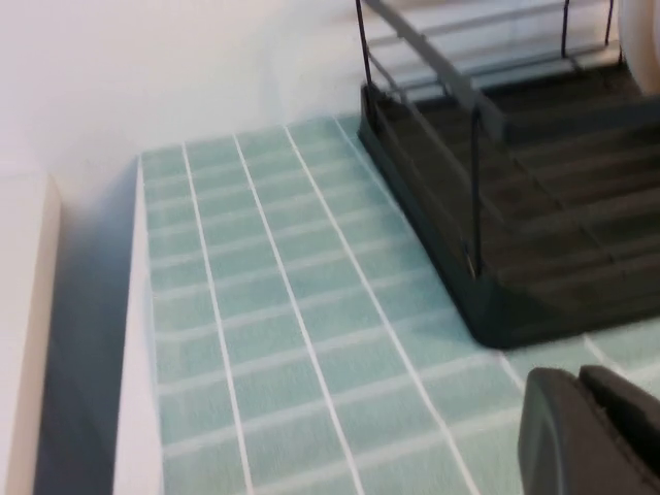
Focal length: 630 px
Input: how far away is the pale ledge seen at (21, 309) from the camera in this shot
Output: 46.4 cm.
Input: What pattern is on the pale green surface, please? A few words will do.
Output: A grid of white lines
Input: Work out how far the pale ledge seen at (21, 309) is from point (242, 112).
Output: 28.5 cm.
Input: Which is closer to where the photo was taken from, point (123, 390) or point (433, 434)?
Output: Point (433, 434).
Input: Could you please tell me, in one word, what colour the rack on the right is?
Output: Black
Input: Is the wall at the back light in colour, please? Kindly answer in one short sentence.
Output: Yes, the wall at the back is light in colour.
